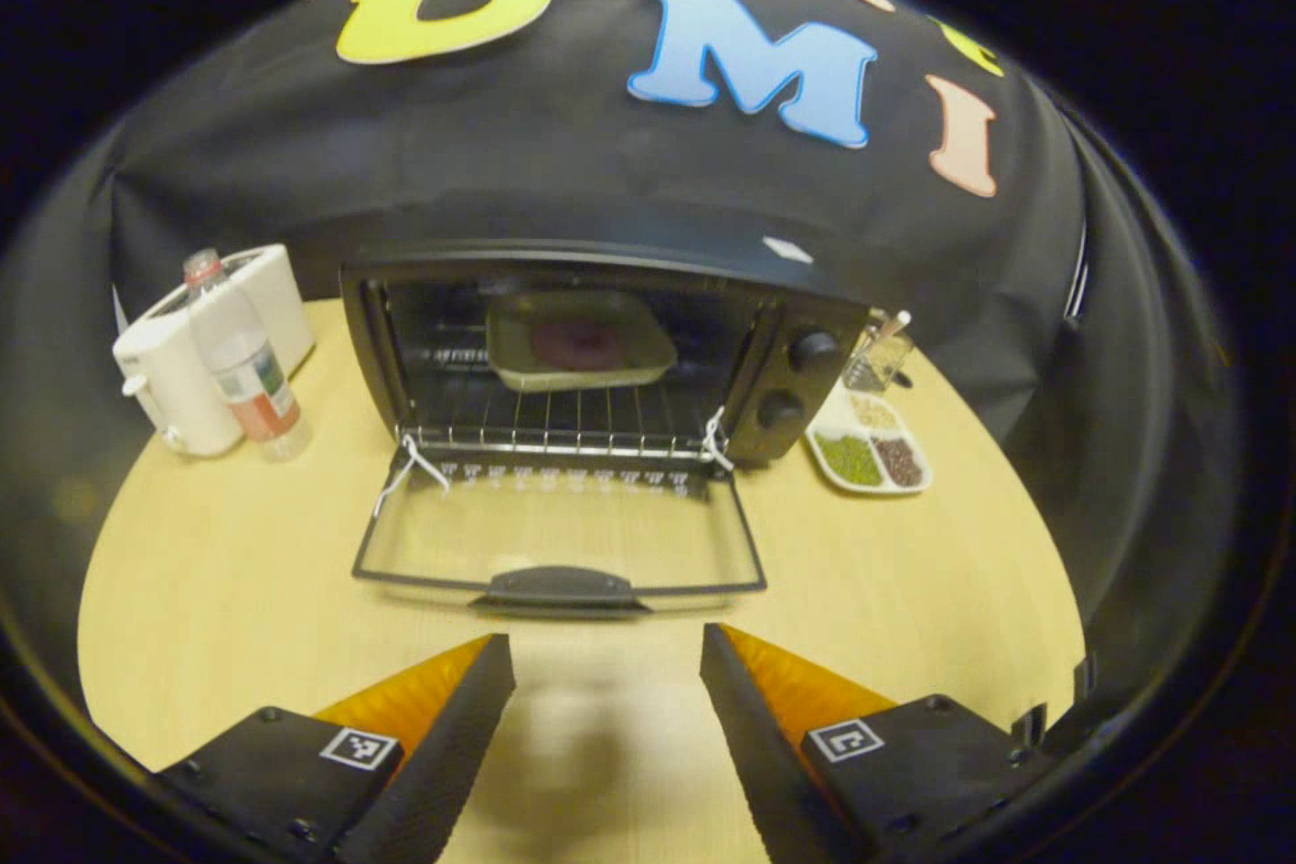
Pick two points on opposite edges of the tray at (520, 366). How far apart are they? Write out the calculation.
Actual size ≈ 16.4 cm
Opposite edges: (486, 345), (665, 334)
Size in pixels = √((665 − 486)² + (345 − 334)²) = 179 px
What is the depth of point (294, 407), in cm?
32.1
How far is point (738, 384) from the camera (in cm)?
29.7
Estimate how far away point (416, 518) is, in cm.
30.9
